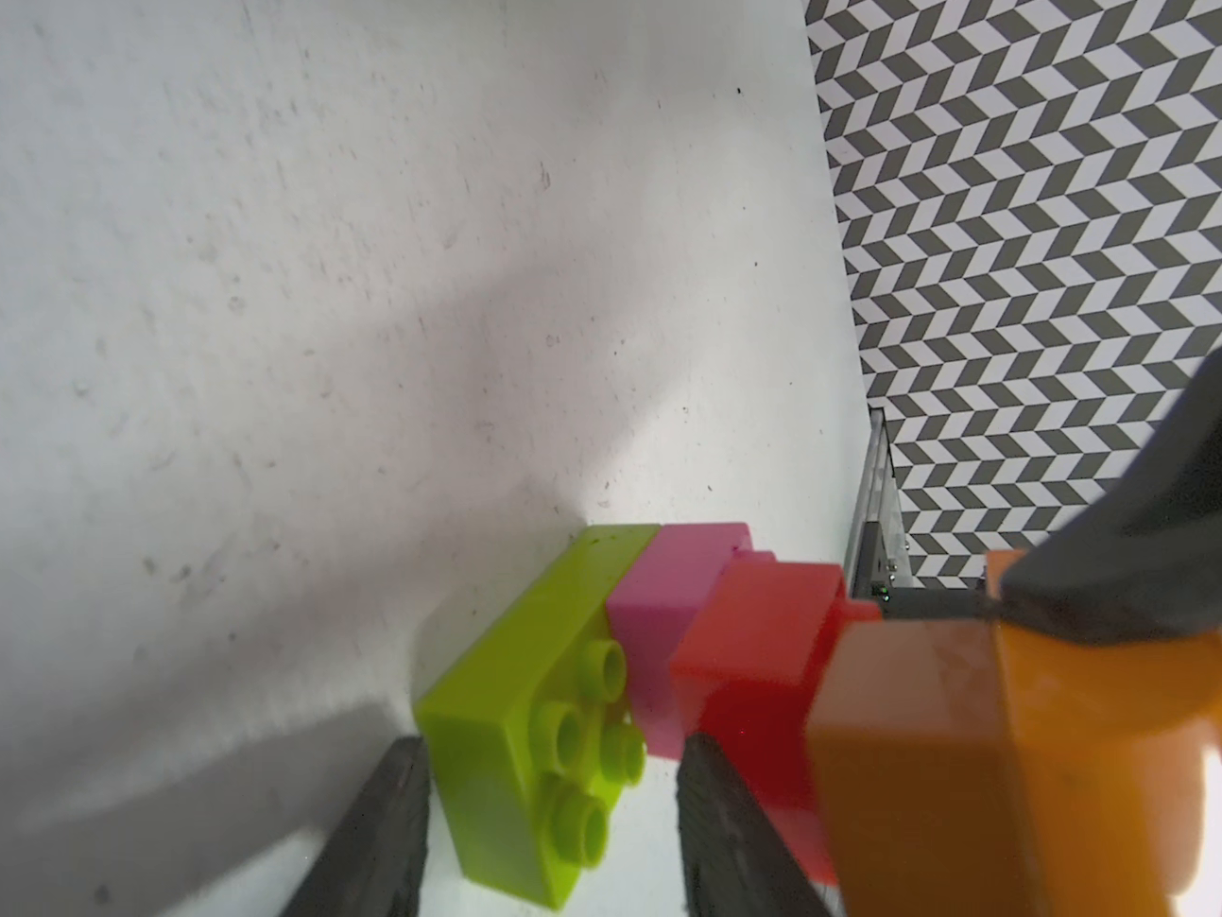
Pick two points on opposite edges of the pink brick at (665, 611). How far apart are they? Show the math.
Real span ≈ 3.8 cm
Endpoints: (632, 712), (695, 524)
Span in pixels = √((695 - 632)² + (712 - 524)²) = 198 px
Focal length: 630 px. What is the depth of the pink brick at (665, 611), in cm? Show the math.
Depth = focal length × real span / span in pixels = 630 × 3.8 / 198 = 12.1 cm
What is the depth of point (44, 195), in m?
0.063
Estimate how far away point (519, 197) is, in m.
0.137
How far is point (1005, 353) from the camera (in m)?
0.602
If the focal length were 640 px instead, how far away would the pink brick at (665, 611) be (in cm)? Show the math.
Depth = focal length × real span / span in pixels = 640 × 3.8 / 198 = 12.3 cm
